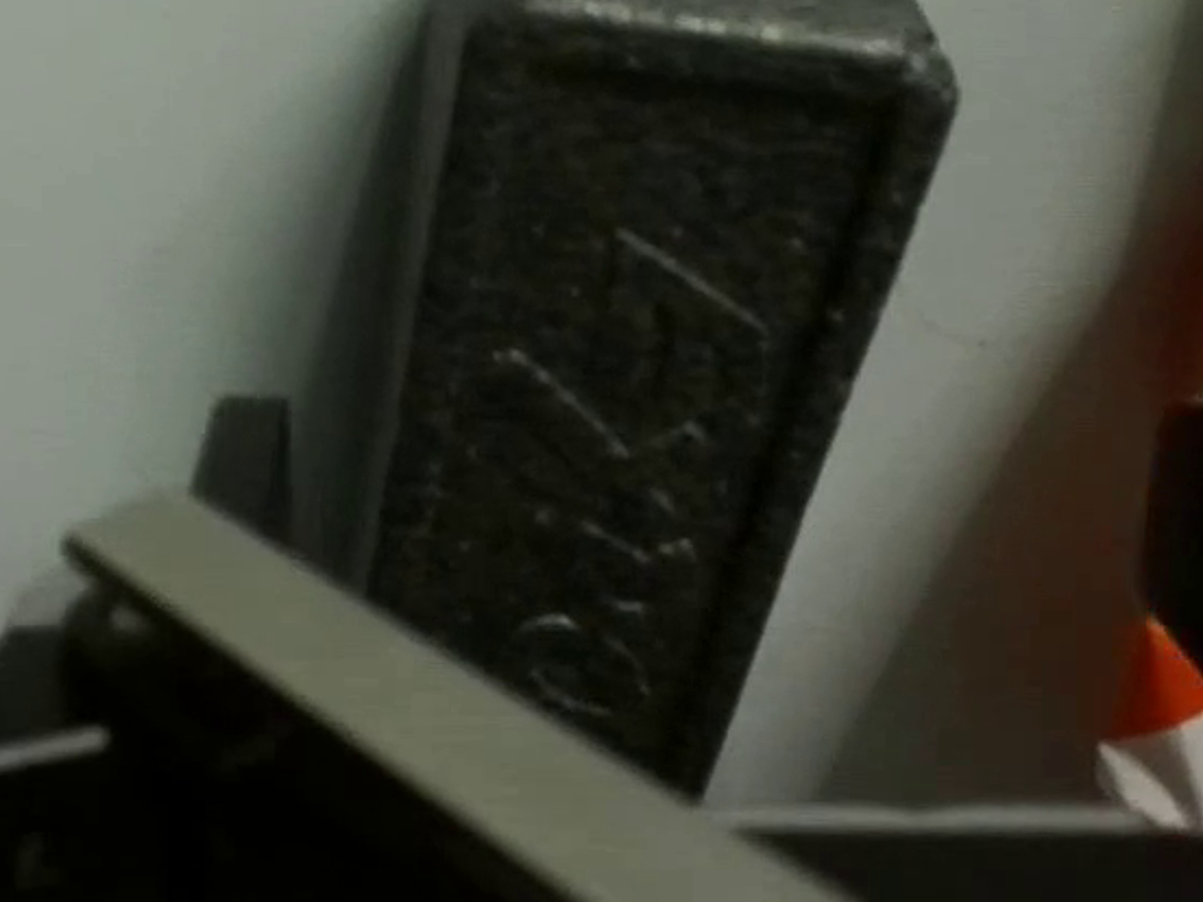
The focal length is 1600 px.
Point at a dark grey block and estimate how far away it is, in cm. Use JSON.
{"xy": [689, 90], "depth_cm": 15.8}
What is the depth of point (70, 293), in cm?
20.2
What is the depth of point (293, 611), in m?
0.107
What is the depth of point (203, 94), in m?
0.187
